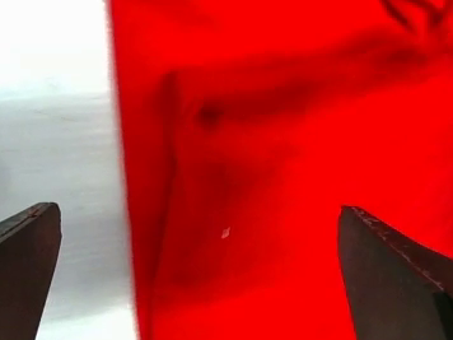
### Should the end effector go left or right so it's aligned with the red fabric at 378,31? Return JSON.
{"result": "right"}

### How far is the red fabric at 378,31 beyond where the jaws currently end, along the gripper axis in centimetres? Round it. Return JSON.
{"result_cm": 11}

